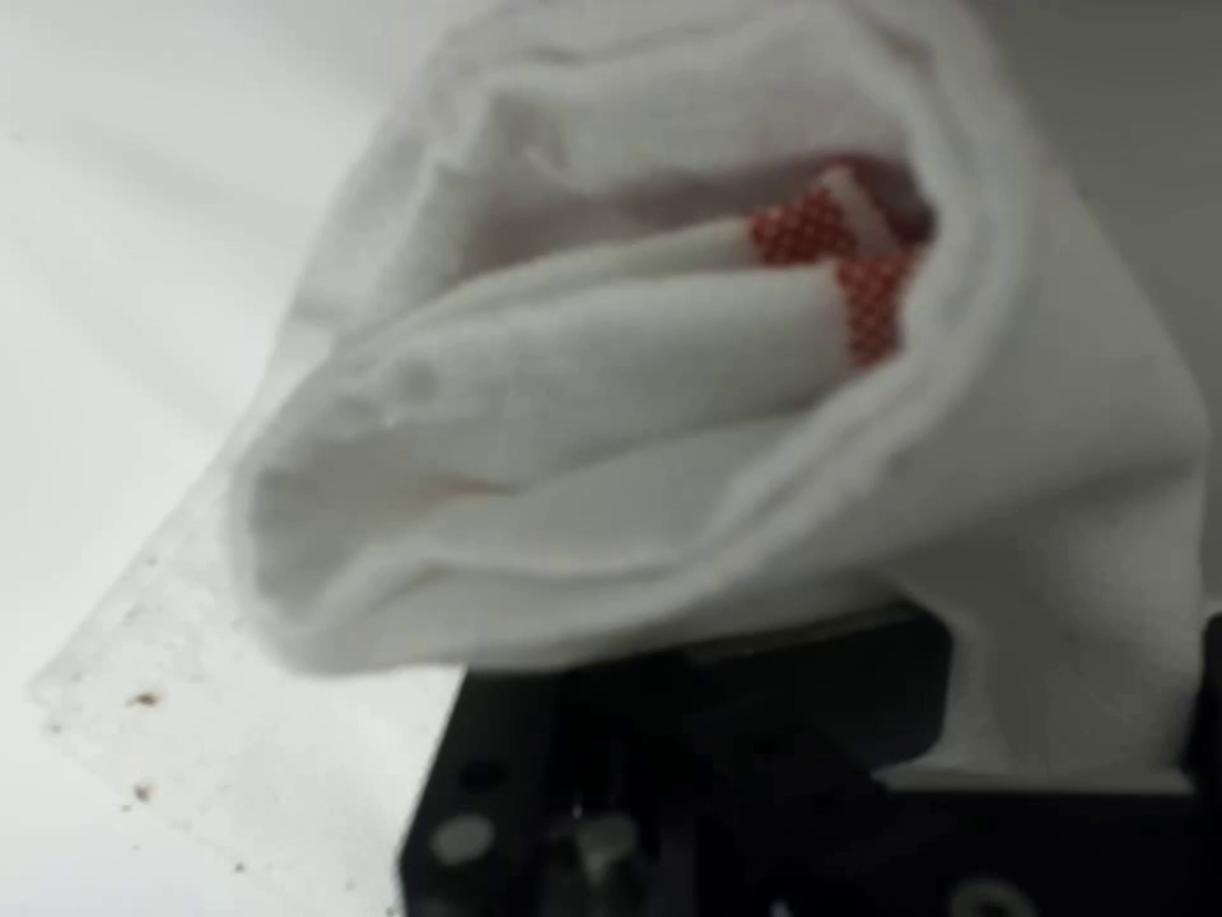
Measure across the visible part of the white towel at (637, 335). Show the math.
Real size ≈ 13.4 cm
Edge pixels: (301, 285), (1204, 420)
Apparent size = √((1204 − 301)² + (420 − 285)²) = 913 px
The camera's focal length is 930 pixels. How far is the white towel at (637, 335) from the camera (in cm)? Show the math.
Distance from the camera = focal length × real size / apparent size = 930 × 13.4 / 913 = 13.6 cm
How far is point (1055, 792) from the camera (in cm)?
9.0
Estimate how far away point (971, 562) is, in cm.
13.0
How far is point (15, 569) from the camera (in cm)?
17.7
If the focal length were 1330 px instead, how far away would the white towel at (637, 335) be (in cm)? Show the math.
Distance from the camera = focal length × real size / apparent size = 1330 × 13.4 / 913 = 19.5 cm
